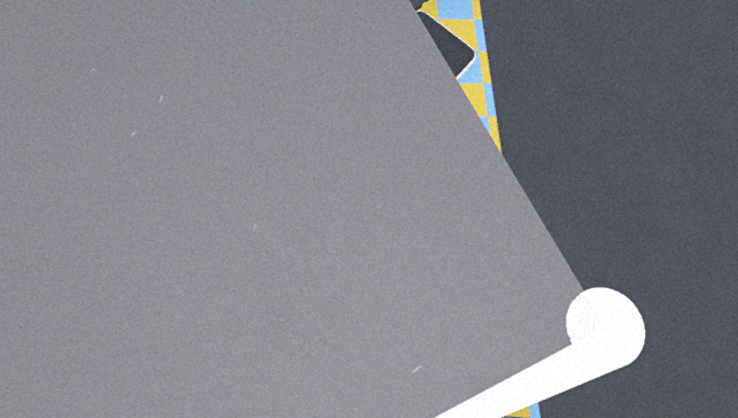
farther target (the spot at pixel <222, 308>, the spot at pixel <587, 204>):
the spot at pixel <587, 204>
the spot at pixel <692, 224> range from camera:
1.5 meters
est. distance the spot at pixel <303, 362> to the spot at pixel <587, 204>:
1.3 meters
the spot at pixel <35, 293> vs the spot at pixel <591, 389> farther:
the spot at pixel <591, 389>
